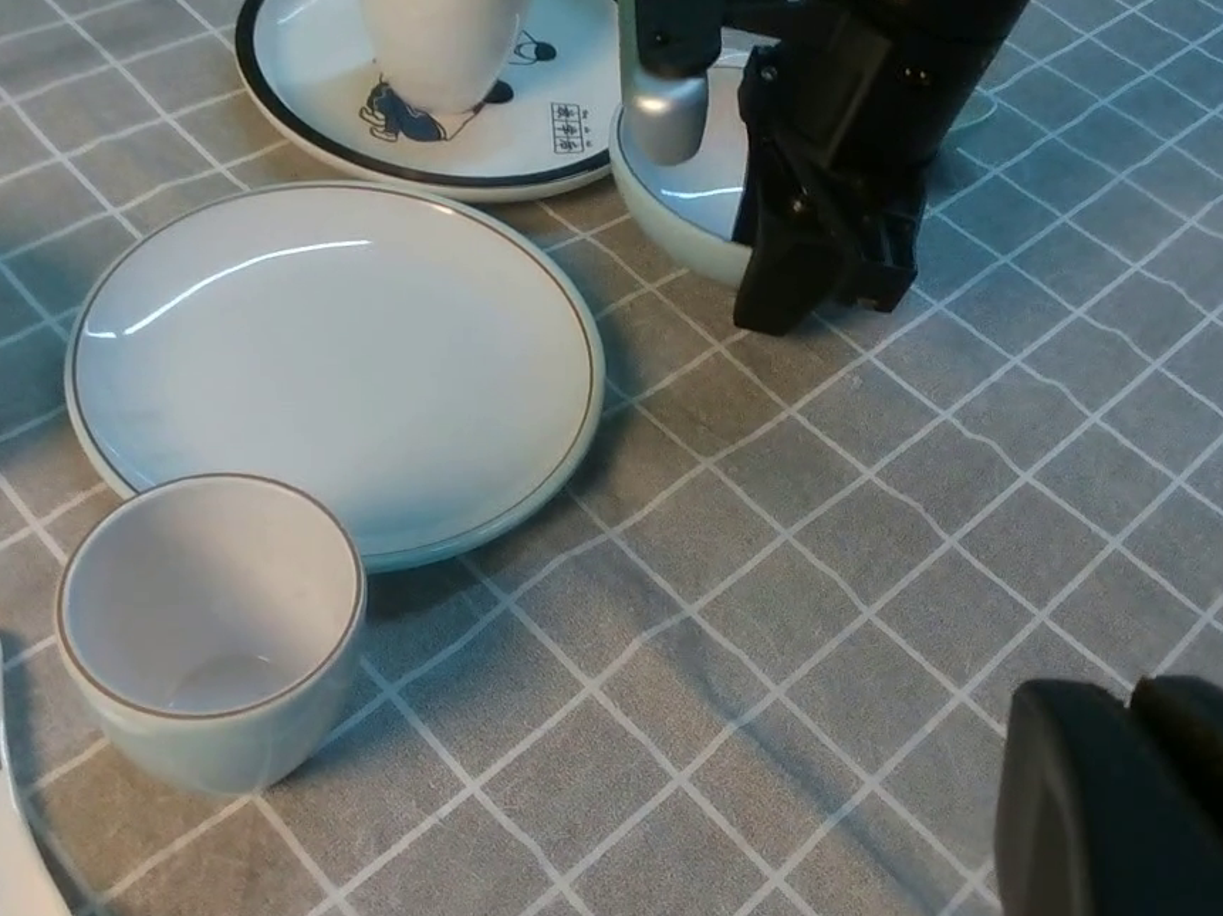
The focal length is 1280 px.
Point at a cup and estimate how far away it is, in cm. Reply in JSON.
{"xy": [209, 600], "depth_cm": 36.1}
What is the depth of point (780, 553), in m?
0.441
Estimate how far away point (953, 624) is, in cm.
43.4
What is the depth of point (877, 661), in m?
0.420
